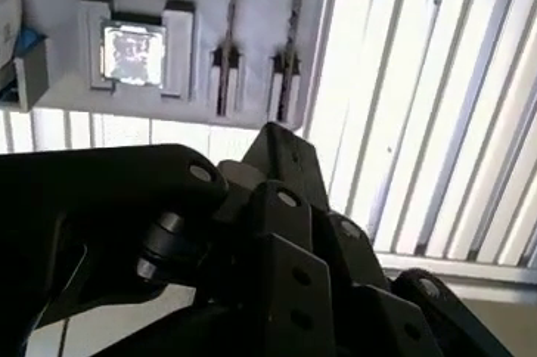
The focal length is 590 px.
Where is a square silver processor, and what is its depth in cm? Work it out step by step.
Pixel: (132, 49)
Endpoints: (102, 51), (164, 55)
Span in pixels = √((164 - 102)² + (55 - 51)²) = 62 px
Real span ≈ 3.6 cm
Depth = focal length · real span / span in pixels = 590 · 3.6 / 62 = 34.3 cm
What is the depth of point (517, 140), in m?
0.383
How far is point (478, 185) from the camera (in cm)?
40.2
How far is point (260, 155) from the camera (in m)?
0.151
